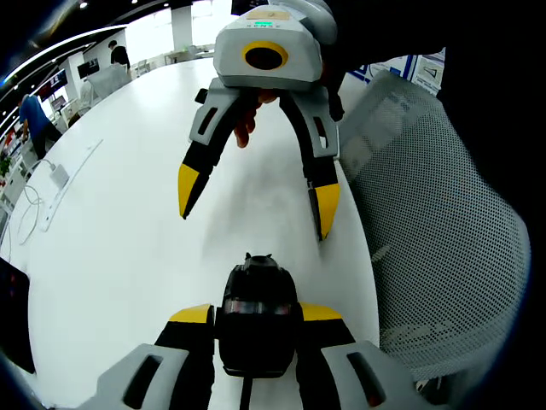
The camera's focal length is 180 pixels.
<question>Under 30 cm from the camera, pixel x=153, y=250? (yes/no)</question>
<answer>yes</answer>
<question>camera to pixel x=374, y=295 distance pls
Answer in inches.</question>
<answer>It's about 6.6 in away.</answer>
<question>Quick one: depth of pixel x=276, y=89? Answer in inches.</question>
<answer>Close to 4.9 in.</answer>
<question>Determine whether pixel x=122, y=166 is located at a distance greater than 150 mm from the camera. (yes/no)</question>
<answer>yes</answer>
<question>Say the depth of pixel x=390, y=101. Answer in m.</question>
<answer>I'd estimate 0.218 m.</answer>
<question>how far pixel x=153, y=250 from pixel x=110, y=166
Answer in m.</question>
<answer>0.246 m or so.</answer>
